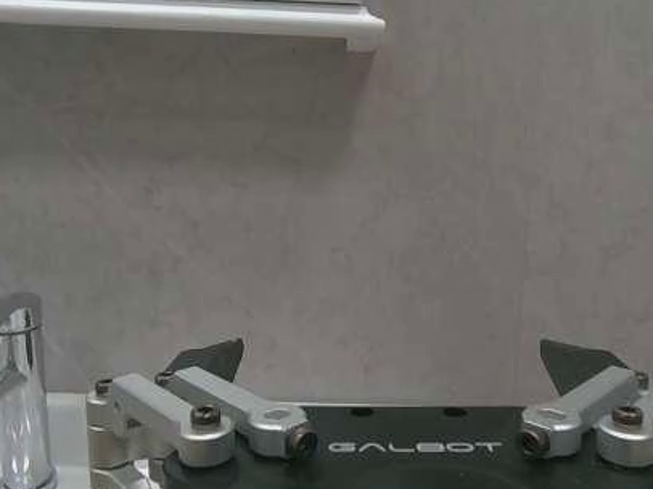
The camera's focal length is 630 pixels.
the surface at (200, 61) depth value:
60.7 centimetres.
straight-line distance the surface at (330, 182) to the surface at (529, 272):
22.5 centimetres.
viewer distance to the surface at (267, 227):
63.6 centimetres.
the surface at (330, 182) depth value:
62.6 centimetres.
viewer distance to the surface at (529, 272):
63.8 centimetres.
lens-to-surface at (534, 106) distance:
60.6 centimetres.
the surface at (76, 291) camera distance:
65.5 centimetres.
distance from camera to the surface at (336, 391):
66.9 centimetres.
